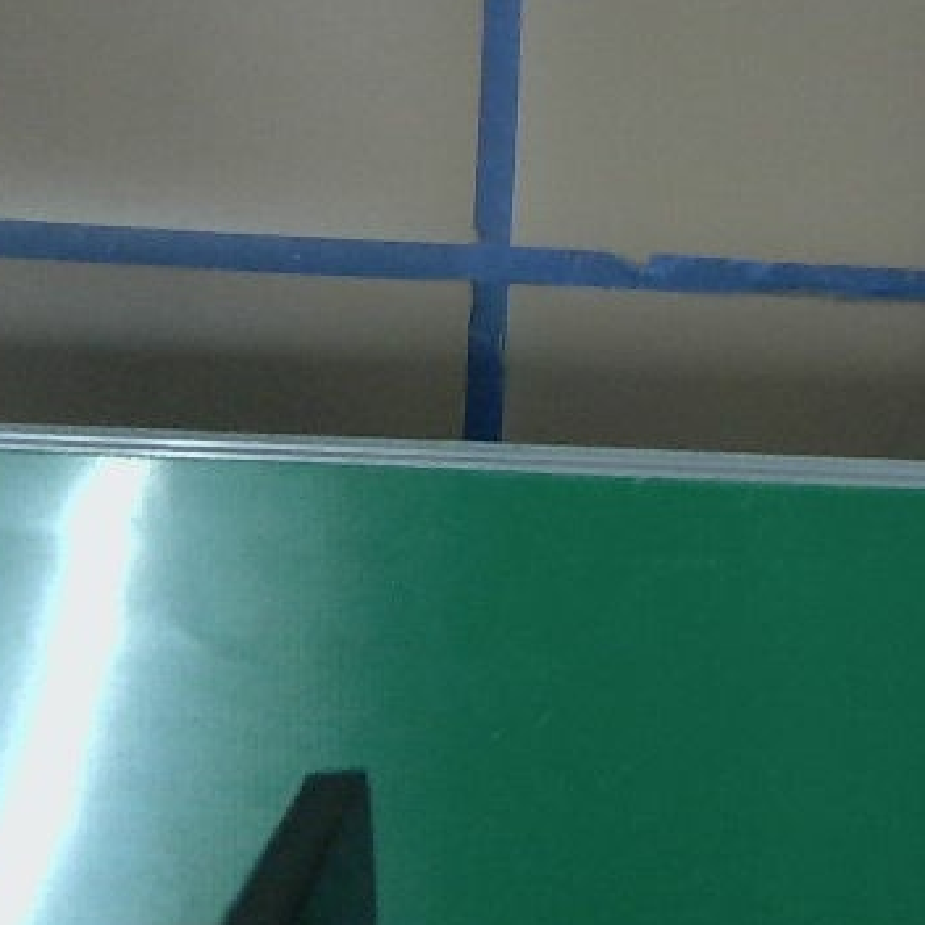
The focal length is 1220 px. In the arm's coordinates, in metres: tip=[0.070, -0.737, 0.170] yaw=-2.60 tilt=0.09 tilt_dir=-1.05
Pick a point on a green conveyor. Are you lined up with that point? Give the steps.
Green conveyor: at (716, 718)
Where the gripper would land: (698, 607)
Gap right in the picture ≈ 0.003 m
Gap up in the picture ≈ -0.024 m
Picture right, in the arm's axes = (cos(yaw), sin(yaw)) = (cos(-2.60), sin(-2.60)) = (-0.857, -0.516)
Picture up, in the arm's axes = (-sin(yaw), cos(yaw)) = (0.516, -0.857)
Move = gap right × picture right + gap up × picture up = 0.003 × (-0.857, -0.516) + (-0.024) × (0.516, -0.857) = (-0.015, 0.019) m
Target = tip + move = (0.070, -0.737) + (-0.015, 0.019) = (0.055, -0.718) m
Distance to move = √((-0.015)² + 0.019²) = 0.024 m
Lined up (within 0.02 m)? 0.024 ≥ 0.02, so no
